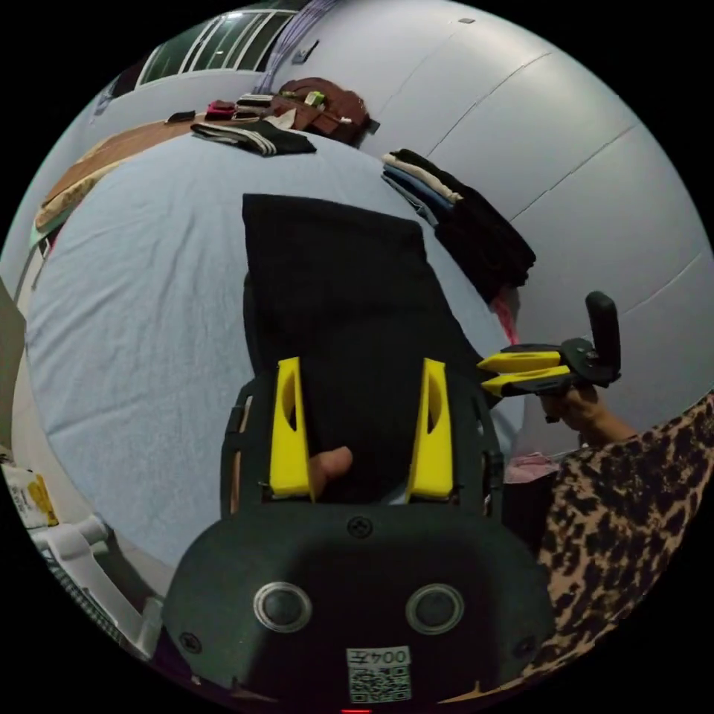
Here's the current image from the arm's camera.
The real-world distance between the point at (248, 361) and the point at (240, 262) is approximately 13 cm.
Between the point at (201, 349) and the point at (240, 262), the nearer to the camera turns out to be the point at (201, 349).
Taking depth into account, the point at (497, 420) and the point at (201, 349) are 48 cm apart.
Relative to the camera, the point at (523, 305) is deeper than the point at (205, 508) by 58 cm.
